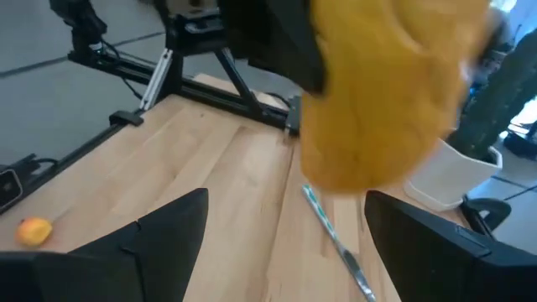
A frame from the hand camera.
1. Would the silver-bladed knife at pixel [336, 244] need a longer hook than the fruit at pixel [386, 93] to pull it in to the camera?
yes
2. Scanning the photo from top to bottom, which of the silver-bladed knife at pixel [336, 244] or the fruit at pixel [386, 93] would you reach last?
the silver-bladed knife
